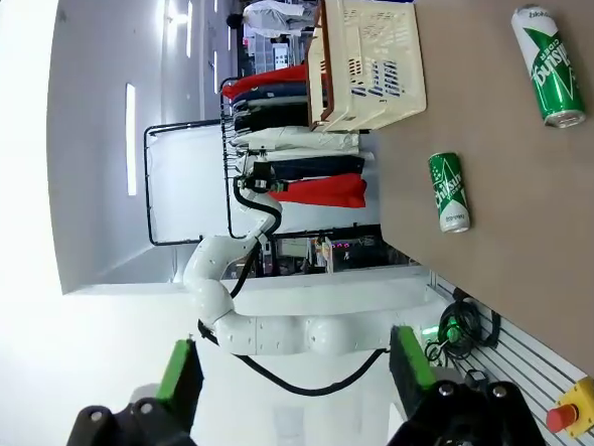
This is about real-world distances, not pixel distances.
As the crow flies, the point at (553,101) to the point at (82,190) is 9ft.
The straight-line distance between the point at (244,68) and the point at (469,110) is 24ft.
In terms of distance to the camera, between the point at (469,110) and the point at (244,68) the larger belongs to the point at (244,68).
